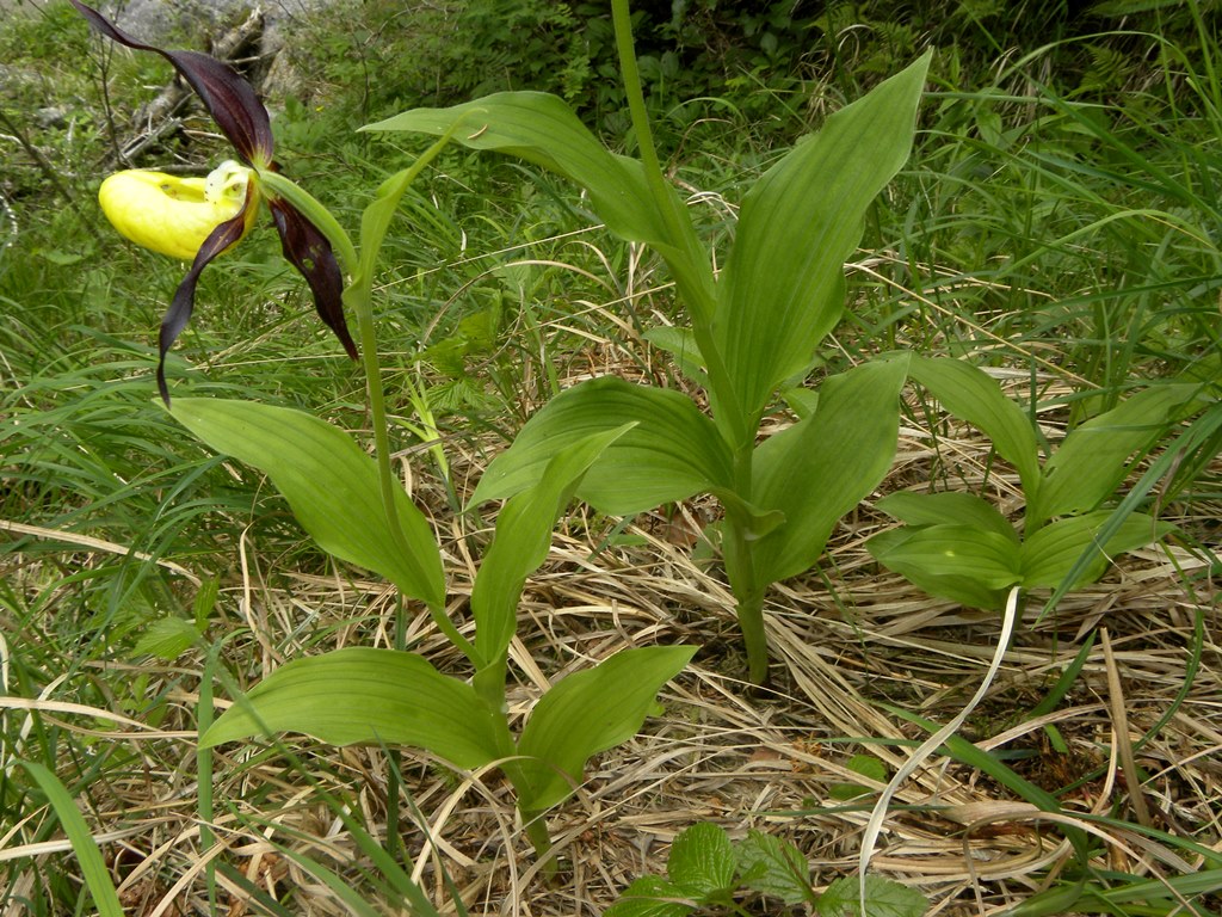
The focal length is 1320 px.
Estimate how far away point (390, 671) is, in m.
0.532
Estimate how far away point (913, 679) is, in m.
0.611
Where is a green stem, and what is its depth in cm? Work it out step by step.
Location: (369, 359)
Edge pixels: (277, 172), (468, 657)
Apparent size = sqrt((468 - 277)^2 + (657 - 172)^2) = 521 px
True size ≈ 19.6 cm
Depth = focal length * true size / apparent size = 1320 * 19.6 / 521 = 49.7 cm
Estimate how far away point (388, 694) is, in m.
0.529
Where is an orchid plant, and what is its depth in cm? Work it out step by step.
Location: (1050, 493)
Edge pixels: (883, 564), (1207, 402)
Apparent size = sqrt((1207 - 883)^2 + (564 - 402)^2) = 362 px
True size ≈ 16.4 cm
Depth = focal length * true size / apparent size = 1320 * 16.4 / 362 = 59.8 cm
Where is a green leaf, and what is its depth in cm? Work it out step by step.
Location: (807, 239)
Edge pixels: (730, 383), (929, 53)
Apparent size = sqrt((929 - 730)^2 + (383 - 53)^2) = 385 px
True size ≈ 17.0 cm
Depth = focal length * true size / apparent size = 1320 * 17.0 / 385 = 58.3 cm
